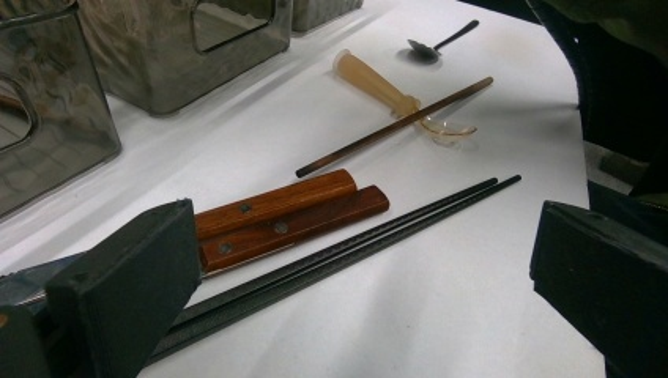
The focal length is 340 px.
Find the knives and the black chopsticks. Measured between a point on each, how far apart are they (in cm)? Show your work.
Knives: pixel (276, 216), depth ≈ 16.6 cm
Black chopsticks: pixel (378, 232), depth ≈ 17.8 cm
Offset in the image plane ≈ 5.2 cm
Depth offset = 17.8 − 16.6 = 1.2 cm
Straight-line distance = √(offset in the image plane² + depth offset²) = √(5.2² + 1.2²) = 5.3 cm
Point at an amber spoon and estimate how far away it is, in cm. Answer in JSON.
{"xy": [386, 90], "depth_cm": 26.4}
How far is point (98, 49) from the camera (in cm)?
19.7
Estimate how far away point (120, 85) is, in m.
0.21
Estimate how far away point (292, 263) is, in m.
0.16
